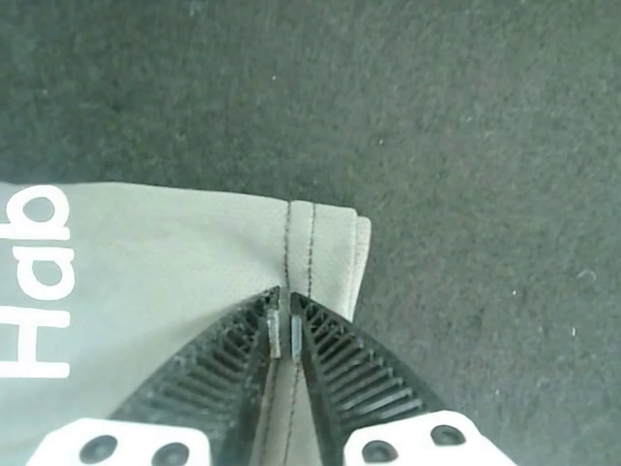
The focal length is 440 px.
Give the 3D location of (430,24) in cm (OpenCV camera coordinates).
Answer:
(3.5, -5.6, 12.3)

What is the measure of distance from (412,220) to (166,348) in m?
0.078

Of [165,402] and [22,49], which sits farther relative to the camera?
[22,49]

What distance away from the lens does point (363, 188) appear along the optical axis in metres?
0.130

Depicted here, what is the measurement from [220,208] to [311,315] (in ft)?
0.126

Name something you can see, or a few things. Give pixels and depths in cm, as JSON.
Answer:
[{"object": "shirt", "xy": [146, 261], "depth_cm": 12.0}]

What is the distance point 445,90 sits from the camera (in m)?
0.125

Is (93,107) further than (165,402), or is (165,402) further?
(93,107)

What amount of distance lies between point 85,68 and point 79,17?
14 millimetres

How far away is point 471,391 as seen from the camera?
0.137 metres

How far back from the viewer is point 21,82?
0.129 m

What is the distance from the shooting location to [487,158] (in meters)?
0.127

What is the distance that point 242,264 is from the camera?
0.123 m

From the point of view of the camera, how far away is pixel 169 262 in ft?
0.398

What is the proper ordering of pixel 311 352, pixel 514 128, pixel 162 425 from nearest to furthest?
pixel 162 425
pixel 311 352
pixel 514 128

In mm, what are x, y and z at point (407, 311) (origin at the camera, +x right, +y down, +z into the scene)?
(31, 26, 134)

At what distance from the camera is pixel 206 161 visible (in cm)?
13.1

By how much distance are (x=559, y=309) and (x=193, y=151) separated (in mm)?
119
